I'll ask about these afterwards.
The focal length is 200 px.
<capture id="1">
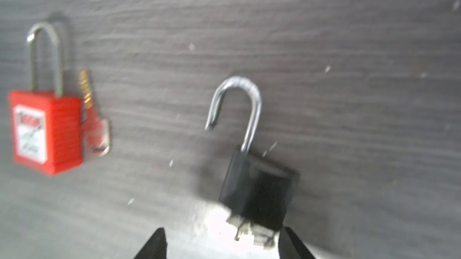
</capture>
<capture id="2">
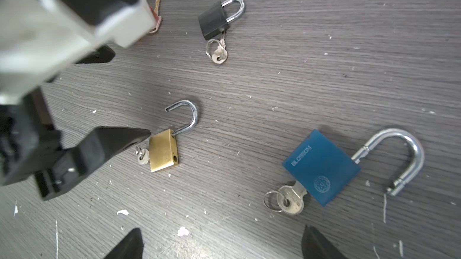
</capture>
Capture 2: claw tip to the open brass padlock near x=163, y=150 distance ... 12.0 cm
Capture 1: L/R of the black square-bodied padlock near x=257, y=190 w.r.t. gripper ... Right
